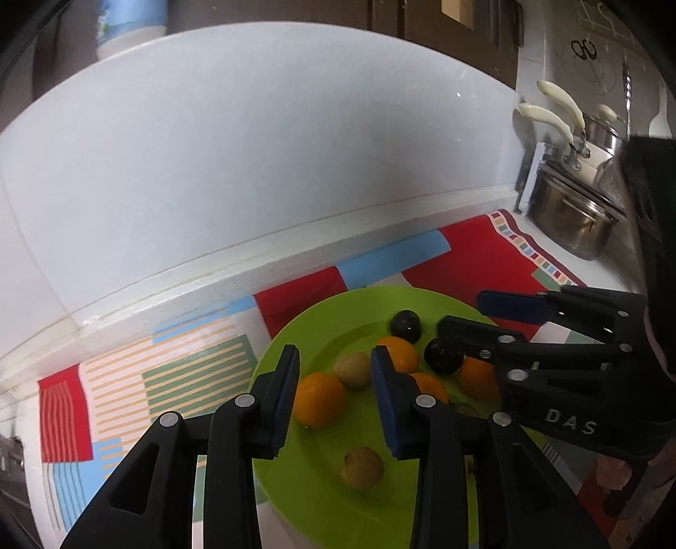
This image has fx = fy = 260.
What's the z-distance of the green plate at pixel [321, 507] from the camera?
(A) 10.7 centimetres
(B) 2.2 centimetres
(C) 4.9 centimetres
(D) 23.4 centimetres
(A)
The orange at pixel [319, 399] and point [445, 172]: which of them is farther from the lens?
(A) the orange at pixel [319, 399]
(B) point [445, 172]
(B)
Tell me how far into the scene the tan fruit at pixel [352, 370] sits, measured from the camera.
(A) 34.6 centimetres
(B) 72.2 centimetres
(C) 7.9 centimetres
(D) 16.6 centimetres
(D)
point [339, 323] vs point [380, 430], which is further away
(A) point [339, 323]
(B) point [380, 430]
(A)
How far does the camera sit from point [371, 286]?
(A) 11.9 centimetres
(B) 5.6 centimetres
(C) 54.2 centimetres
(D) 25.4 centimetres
(D)
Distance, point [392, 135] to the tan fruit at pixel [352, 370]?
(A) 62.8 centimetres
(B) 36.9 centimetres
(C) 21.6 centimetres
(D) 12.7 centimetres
(C)
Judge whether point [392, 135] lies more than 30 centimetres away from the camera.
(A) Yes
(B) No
(B)
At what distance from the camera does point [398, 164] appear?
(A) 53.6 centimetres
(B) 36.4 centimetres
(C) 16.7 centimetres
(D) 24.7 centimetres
(D)
